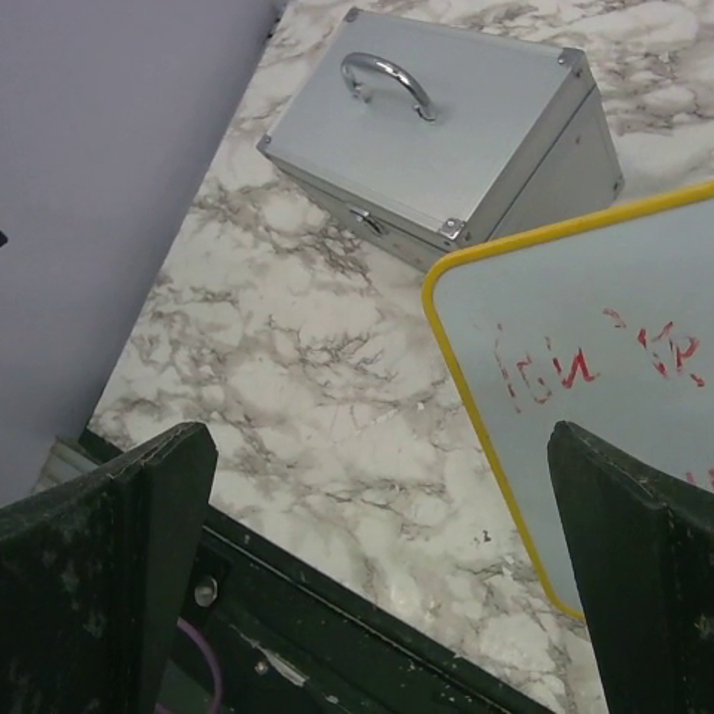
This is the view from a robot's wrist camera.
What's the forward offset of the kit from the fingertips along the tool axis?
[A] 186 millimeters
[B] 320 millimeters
[B]
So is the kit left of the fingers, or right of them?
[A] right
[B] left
[A]
